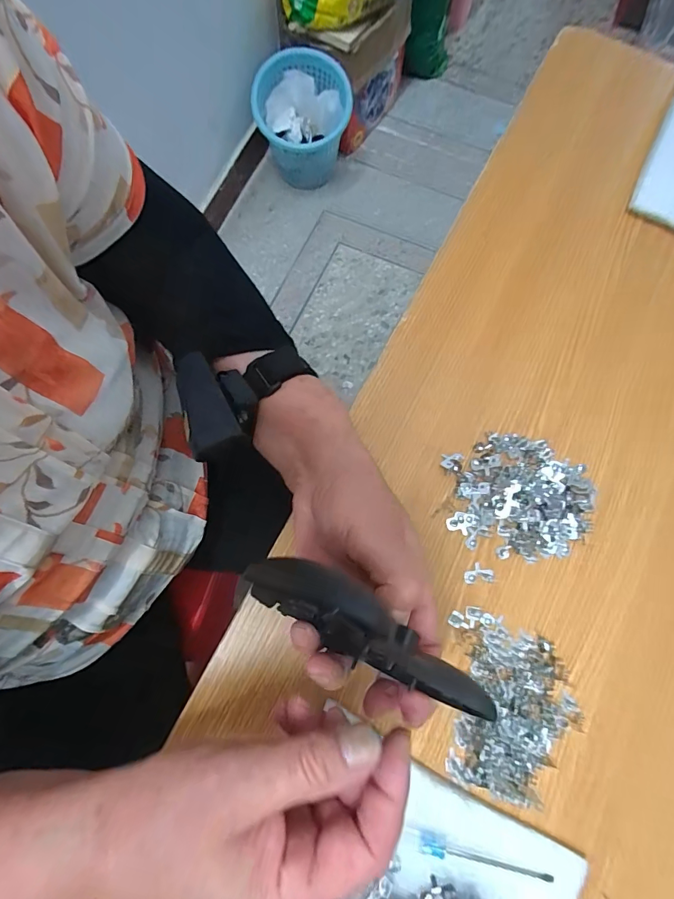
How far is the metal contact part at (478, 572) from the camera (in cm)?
30.4
